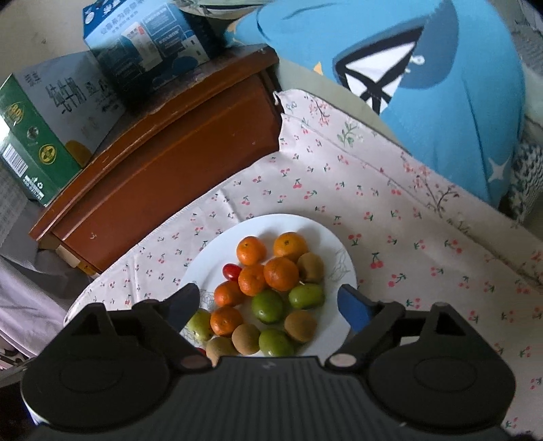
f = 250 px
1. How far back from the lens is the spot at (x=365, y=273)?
Around 225 millimeters.
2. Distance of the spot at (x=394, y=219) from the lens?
Around 236 millimeters.
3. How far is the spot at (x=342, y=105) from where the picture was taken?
Around 224 millimeters.
